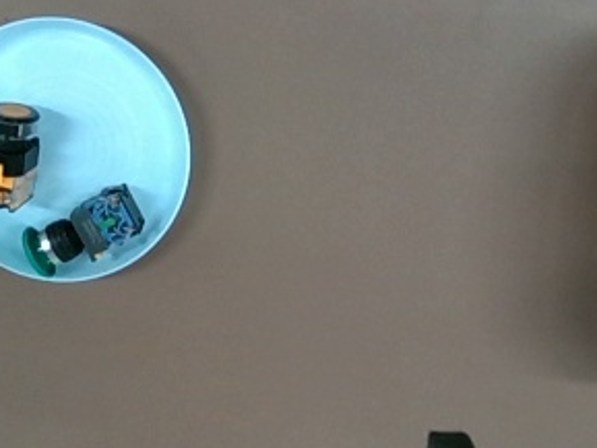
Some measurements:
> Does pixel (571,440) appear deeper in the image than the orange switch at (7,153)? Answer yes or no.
yes
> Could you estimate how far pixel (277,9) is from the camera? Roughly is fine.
About 0.53 metres from the camera.
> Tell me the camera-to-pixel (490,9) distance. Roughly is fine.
It's 0.53 metres away.
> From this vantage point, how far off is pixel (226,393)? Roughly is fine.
0.61 metres or so.
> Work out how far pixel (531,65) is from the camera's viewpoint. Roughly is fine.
About 0.54 metres.
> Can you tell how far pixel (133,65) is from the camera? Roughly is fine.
Its depth is about 0.53 metres.
